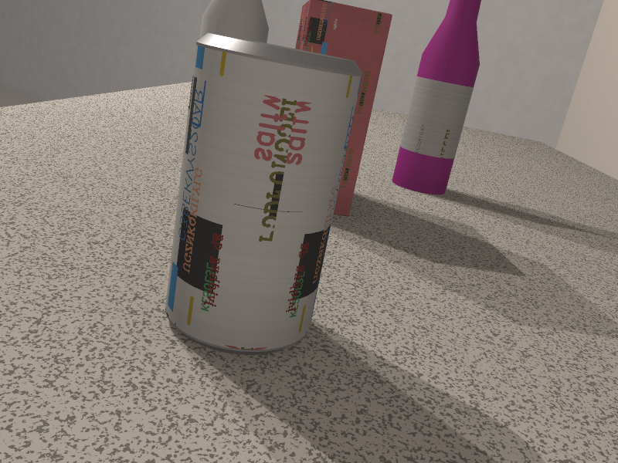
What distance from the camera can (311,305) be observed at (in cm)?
24.4

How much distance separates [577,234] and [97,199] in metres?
0.440

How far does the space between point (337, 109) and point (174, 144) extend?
421 mm

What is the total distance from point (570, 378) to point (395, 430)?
11.1cm

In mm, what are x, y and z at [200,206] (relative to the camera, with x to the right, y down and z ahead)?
(-41, -10, 214)

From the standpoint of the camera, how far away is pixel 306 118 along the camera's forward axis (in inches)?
7.88

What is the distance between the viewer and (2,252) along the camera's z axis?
280 mm

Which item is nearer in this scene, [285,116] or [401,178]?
[285,116]

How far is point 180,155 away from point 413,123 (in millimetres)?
242

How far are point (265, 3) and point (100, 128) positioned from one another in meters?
2.971

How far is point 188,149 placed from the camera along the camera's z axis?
217mm

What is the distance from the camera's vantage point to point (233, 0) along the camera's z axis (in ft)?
1.576

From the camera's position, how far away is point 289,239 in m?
0.216

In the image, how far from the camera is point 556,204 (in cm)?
67.4

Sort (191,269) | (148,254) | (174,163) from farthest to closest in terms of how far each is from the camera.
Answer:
(174,163) → (148,254) → (191,269)

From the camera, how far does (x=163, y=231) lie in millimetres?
348

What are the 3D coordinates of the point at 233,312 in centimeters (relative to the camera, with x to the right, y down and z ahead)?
(-3.0, 3.2, 22.1)

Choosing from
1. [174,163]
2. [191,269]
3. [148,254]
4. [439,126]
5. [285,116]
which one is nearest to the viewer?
[285,116]

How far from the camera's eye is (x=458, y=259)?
40.5 cm

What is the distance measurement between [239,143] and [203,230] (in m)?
0.038

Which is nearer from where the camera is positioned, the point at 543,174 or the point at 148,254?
the point at 148,254

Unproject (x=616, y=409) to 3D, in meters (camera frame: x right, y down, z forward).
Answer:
(0.135, 0.078, 0.246)

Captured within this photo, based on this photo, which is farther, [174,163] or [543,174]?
[543,174]
